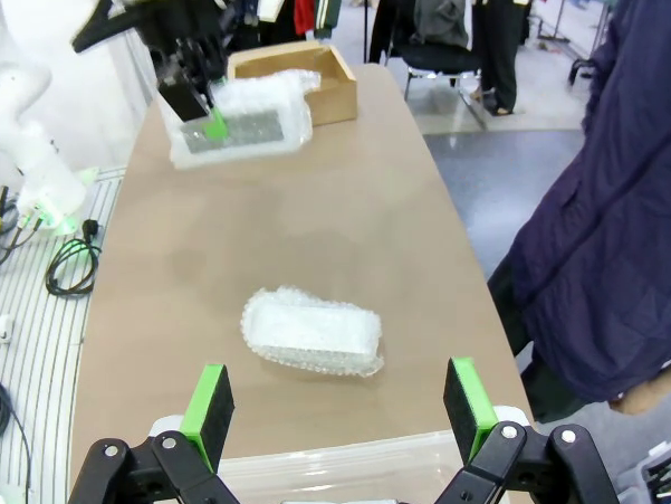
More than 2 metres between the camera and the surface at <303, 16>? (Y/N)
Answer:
N
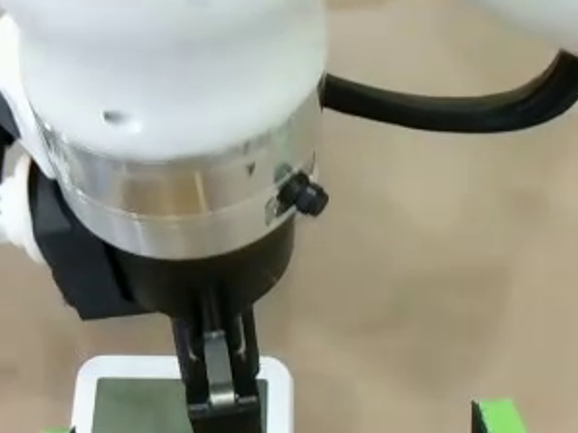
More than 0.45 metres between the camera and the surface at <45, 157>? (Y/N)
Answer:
N
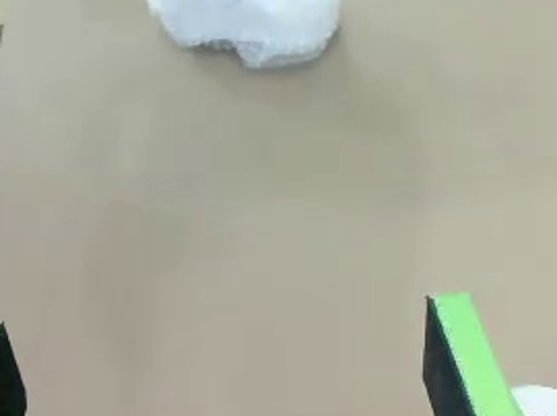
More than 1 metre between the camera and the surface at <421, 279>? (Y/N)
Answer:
N
